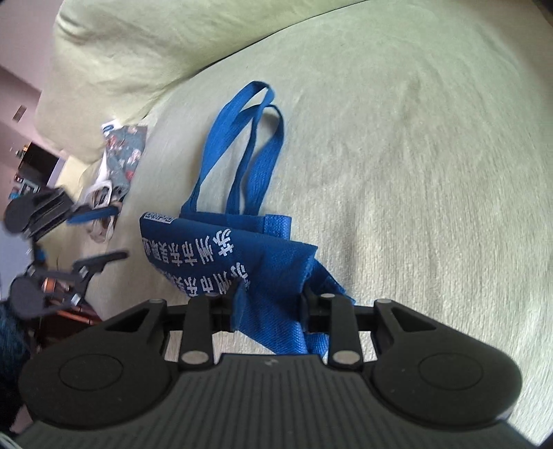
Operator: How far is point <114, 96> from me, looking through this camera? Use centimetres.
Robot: 60.8 centimetres.
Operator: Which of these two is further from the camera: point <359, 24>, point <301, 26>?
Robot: Point <301, 26>.
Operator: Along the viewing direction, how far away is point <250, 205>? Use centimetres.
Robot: 22.8 centimetres.
